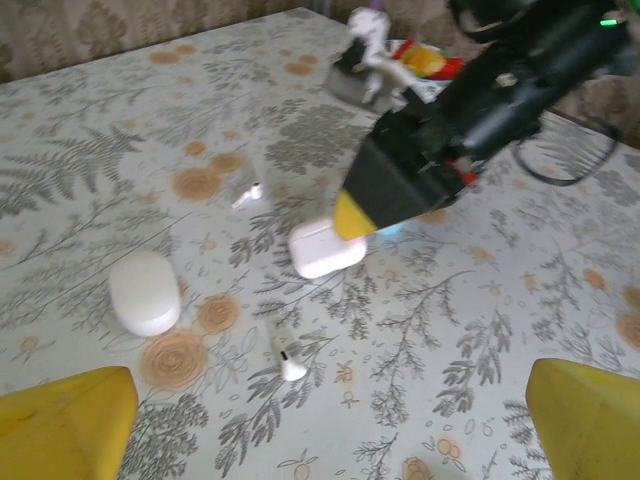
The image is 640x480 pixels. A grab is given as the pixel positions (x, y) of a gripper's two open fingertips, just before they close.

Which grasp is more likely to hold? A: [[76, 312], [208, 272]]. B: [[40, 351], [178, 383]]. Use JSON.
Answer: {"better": "A", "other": "misses"}

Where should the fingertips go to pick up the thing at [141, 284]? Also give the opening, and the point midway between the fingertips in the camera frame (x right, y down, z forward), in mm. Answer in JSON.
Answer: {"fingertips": [[99, 314], [194, 287]], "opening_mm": 62, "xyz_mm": [-120, 41, 266]}

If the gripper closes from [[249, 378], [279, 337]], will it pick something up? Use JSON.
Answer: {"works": false, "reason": "slips"}

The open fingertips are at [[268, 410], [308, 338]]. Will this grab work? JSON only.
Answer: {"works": true}

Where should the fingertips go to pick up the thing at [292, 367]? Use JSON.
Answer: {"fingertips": [[274, 394], [302, 351]]}

